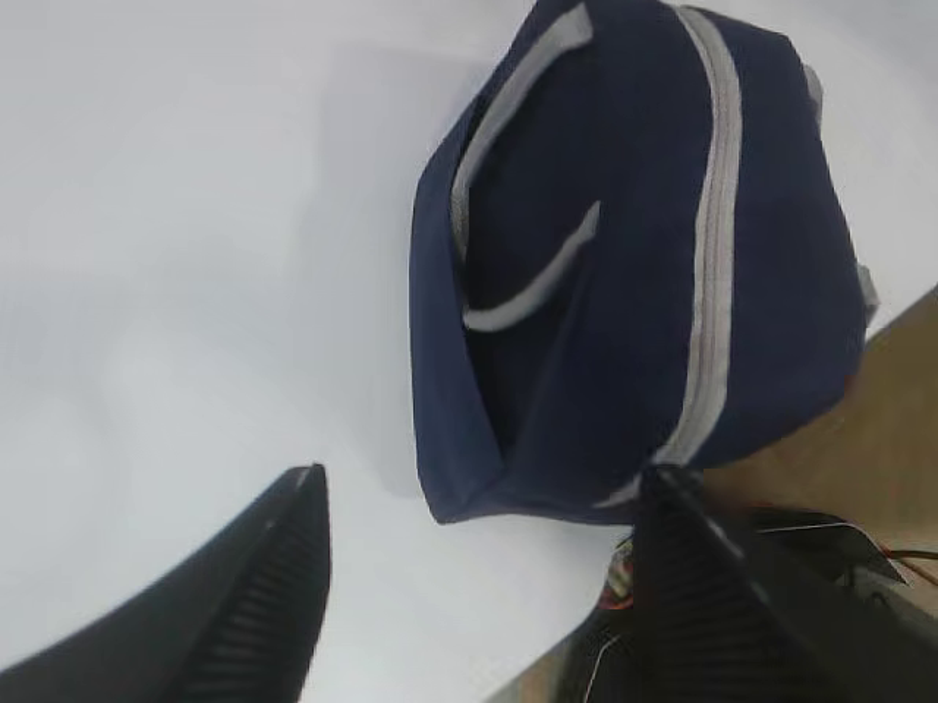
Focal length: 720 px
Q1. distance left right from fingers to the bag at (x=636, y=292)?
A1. 5.7 cm right.

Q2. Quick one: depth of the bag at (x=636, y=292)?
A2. Around 26.2 cm.

